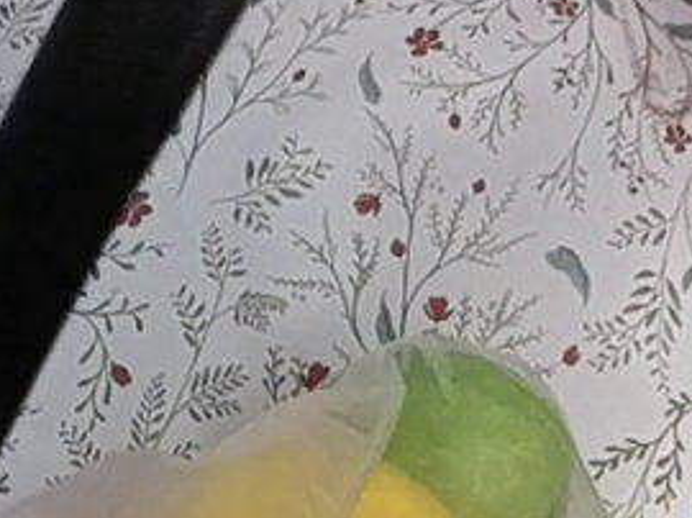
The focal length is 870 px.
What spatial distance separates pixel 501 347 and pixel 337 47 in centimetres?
17.2

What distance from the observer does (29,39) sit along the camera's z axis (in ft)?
1.45

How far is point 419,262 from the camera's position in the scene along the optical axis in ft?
1.19

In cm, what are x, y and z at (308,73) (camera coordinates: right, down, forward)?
(-1.7, -8.9, 41.5)

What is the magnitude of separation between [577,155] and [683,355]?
4.00 inches

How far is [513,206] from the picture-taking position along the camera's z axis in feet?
1.23

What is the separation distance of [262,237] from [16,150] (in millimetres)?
319

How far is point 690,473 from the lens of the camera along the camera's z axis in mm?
314

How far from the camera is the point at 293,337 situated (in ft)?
1.15

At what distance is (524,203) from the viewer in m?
0.37

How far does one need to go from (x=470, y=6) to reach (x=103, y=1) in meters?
0.40

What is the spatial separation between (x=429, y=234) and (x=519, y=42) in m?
0.12

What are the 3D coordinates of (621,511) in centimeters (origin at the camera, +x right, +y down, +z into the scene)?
(10.5, 9.2, 30.8)

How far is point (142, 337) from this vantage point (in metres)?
0.35

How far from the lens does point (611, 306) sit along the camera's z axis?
34.8cm

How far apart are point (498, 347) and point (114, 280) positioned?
164mm

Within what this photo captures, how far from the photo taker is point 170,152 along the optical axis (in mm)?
397

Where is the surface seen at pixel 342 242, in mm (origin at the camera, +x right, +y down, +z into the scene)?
(-2, -7, 369)
